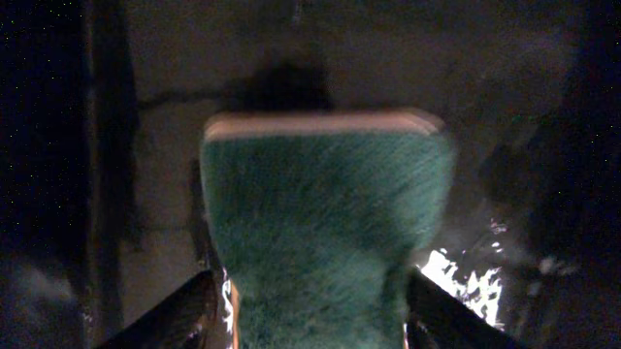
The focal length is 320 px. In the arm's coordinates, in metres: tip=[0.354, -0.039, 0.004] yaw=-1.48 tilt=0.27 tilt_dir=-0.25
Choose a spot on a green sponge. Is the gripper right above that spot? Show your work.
Green sponge: at (330, 213)
Going straight down, the gripper lands at: (309, 286)
Offset right in the image: about 0.006 m
Offset up in the image: about 0.025 m
Image right, in the arm's axes = (cos(yaw), sin(yaw)) = (cos(-1.48), sin(-1.48)) = (0.091, -0.996)
Image up, in the arm's axes = (-sin(yaw), cos(yaw)) = (0.996, 0.091)
Move = offset right * image right + offset up * image up = 0.006 * (0.091, -0.996) + 0.025 * (0.996, 0.091) = (0.025, -0.004) m
New position = tip + move = (0.354, -0.039) + (0.025, -0.004) = (0.379, -0.043) m
Distance to move = sqrt(0.025^2 + (-0.004)^2) = 0.025 m
Lined up (within 0.02 m)? 0.025 >= 0.02, so no
